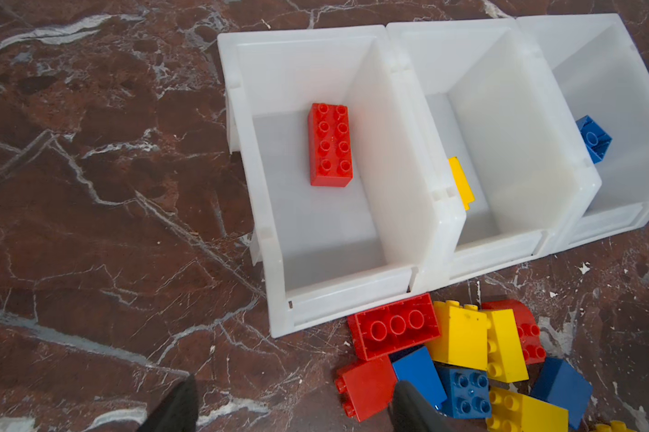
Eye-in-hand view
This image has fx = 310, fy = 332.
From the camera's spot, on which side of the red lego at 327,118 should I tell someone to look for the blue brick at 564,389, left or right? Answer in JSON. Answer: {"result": "right"}
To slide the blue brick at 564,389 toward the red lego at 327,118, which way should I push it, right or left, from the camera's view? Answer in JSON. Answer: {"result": "left"}
